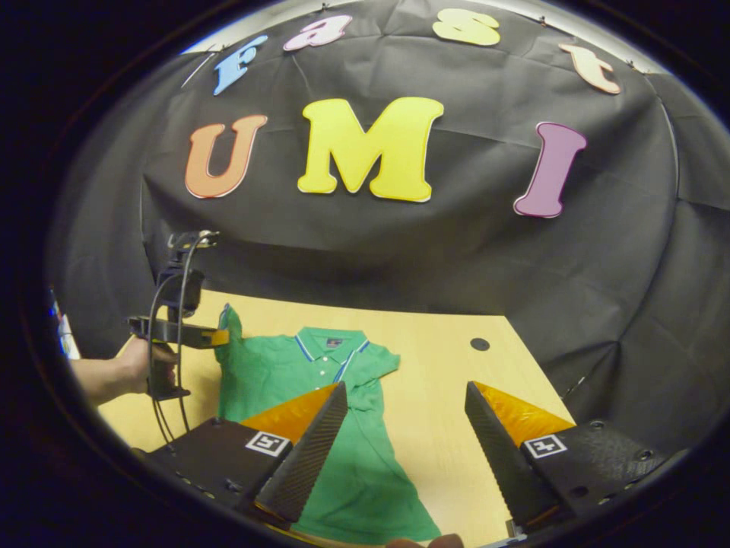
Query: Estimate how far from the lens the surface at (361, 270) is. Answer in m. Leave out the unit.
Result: 0.680
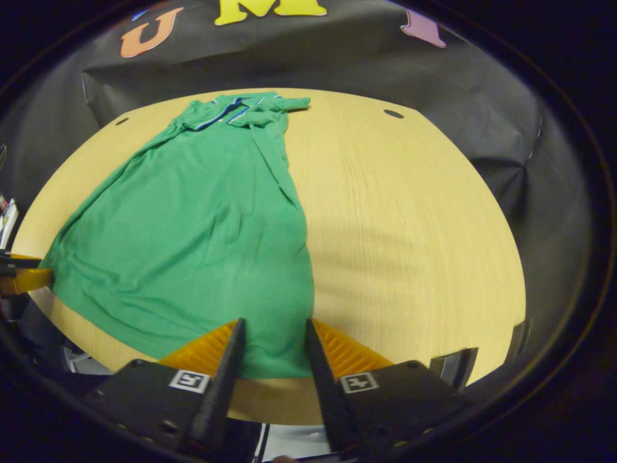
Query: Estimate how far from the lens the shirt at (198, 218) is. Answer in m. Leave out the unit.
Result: 0.178
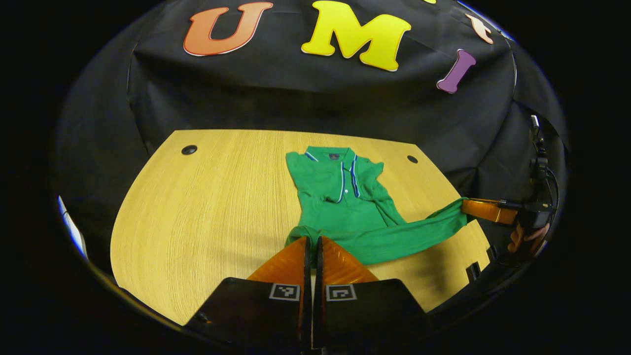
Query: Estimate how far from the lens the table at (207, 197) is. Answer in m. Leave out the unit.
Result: 0.275
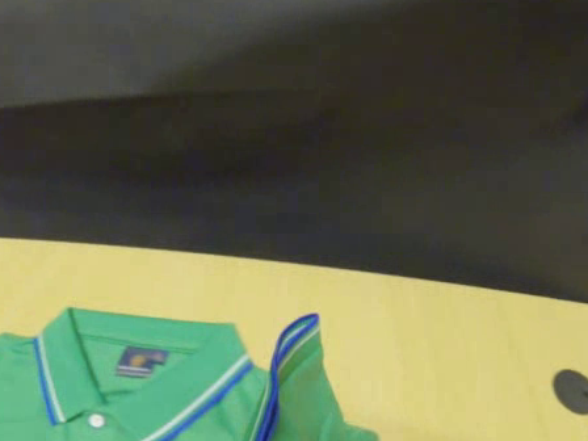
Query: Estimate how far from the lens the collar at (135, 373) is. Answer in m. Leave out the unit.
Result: 0.257
